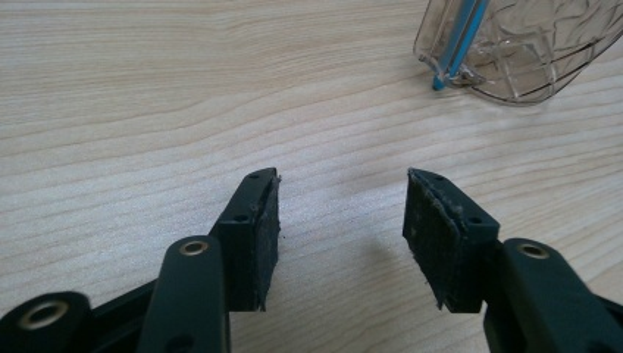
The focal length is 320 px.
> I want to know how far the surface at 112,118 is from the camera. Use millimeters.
129
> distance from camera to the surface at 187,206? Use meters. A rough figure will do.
0.11
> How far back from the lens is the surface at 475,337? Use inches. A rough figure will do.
4
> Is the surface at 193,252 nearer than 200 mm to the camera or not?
yes
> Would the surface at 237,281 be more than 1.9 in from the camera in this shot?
yes
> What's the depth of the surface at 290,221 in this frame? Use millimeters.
116
